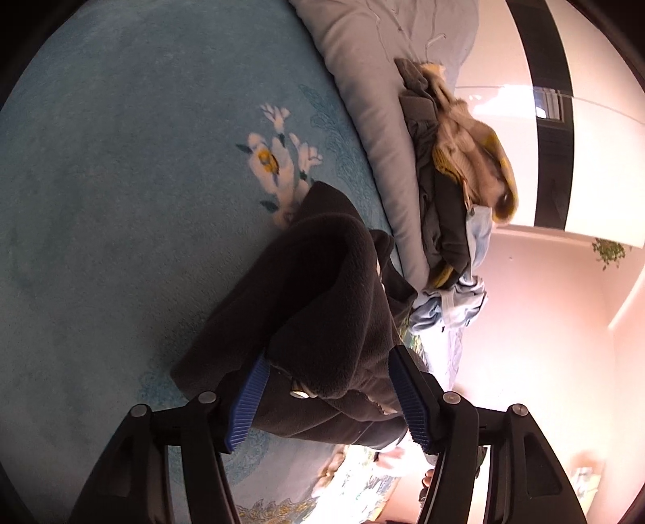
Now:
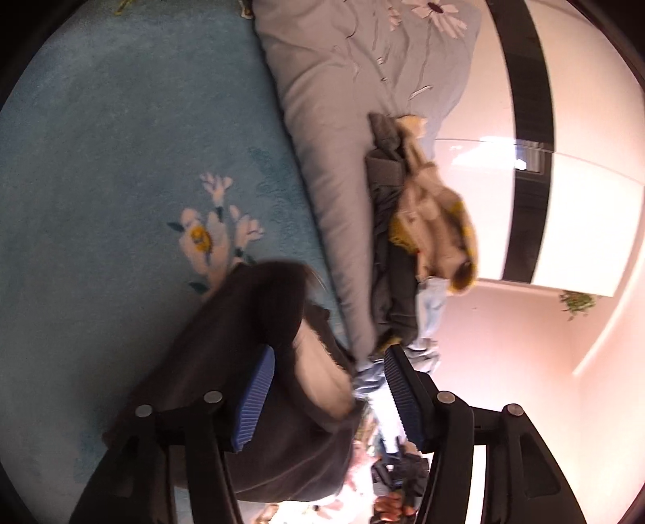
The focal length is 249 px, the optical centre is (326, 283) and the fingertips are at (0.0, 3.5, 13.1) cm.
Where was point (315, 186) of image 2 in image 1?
[362, 118]
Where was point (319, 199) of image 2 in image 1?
[368, 130]
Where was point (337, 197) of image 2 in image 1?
[384, 127]
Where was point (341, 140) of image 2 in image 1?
[379, 78]
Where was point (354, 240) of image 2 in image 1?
[404, 168]
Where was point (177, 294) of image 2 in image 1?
[249, 211]
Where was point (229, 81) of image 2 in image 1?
[269, 30]
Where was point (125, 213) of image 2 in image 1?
[194, 134]
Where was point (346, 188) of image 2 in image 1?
[390, 119]
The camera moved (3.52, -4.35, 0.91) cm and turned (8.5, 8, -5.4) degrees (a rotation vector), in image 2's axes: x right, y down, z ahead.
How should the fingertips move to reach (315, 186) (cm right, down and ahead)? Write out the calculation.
In image 1: (362, 118)
Lens distortion: too large to triangulate
Depth by eye ≈ 27.2 cm
Right of the camera ≈ -1.3 cm
Down from the camera ≈ -11.3 cm
From the fingertips = (right, down, depth) - fingertips = (-1.3, -11.3, 27.2) - (0.0, 3.5, 13.1) = (-1.3, -14.8, 14.1) cm
If I closed now, would that point be between the fingertips? no
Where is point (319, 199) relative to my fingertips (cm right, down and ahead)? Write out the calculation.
In image 1: (368, 130)
Lens distortion: too large to triangulate
Depth by eye ≈ 28.3 cm
Right of the camera ≈ -0.8 cm
Down from the camera ≈ -10.0 cm
From the fingertips = (right, down, depth) - fingertips = (-0.8, -10.0, 28.3) - (0.0, 3.5, 13.1) = (-0.8, -13.5, 15.2) cm
If I closed now, would that point be between the fingertips? no
